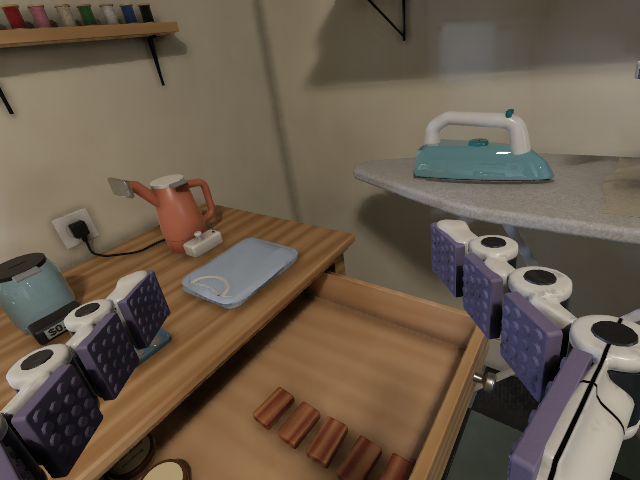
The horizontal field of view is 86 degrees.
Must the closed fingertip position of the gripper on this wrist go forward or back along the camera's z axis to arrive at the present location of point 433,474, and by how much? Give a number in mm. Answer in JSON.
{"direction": "forward", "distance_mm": 301}

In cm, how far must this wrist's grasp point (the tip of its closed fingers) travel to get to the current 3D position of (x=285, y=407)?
55.4

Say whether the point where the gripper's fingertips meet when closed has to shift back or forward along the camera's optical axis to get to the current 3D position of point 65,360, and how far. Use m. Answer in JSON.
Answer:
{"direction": "back", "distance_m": 0.050}

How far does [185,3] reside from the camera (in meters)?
1.030

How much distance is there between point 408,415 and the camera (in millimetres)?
590

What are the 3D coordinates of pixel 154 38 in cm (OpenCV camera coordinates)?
(-46.8, -56.9, 97.9)

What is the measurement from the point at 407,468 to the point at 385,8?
3.664 ft

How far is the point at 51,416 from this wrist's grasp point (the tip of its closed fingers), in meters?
0.090

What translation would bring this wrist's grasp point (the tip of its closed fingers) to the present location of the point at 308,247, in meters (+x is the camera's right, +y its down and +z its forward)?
(-0.017, 0.005, 0.673)

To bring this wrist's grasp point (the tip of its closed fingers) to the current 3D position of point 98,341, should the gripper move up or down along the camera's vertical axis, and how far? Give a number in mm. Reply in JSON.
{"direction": "down", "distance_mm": 19}

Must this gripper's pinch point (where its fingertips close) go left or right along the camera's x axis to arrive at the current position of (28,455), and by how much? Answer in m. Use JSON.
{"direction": "left", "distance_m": 0.061}

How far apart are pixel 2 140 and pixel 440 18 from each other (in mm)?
1104

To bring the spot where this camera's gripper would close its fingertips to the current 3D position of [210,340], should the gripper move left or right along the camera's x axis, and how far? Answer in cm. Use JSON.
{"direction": "left", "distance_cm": 17.7}

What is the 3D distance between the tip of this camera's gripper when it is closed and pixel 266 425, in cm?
54.3

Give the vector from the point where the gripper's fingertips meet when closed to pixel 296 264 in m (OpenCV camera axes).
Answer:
(-0.041, 0.042, 0.615)

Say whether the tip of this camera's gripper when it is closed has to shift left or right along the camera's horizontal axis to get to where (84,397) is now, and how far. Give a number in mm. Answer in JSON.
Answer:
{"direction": "left", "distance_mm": 56}

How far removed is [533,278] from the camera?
0.095 metres

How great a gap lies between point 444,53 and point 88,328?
1.098m

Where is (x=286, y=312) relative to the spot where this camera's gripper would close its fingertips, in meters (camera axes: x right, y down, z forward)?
(-0.073, 0.168, 0.715)

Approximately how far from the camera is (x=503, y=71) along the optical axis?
2.968 feet
